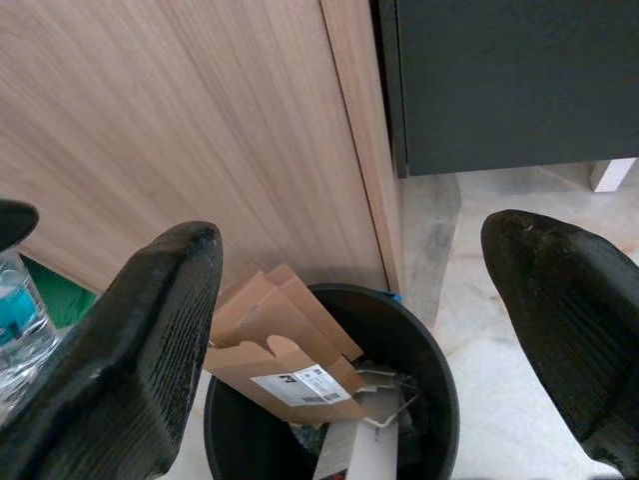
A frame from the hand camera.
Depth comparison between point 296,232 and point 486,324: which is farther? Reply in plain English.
Point 486,324 is farther.

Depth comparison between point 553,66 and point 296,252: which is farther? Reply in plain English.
Point 296,252 is farther.

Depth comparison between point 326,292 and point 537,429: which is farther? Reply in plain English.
Point 537,429 is farther.

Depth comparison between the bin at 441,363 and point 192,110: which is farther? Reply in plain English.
The bin at 441,363 is farther.

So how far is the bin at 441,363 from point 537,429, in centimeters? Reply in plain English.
30.3 cm or so.

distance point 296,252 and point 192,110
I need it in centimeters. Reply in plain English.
I get 26.7 cm.

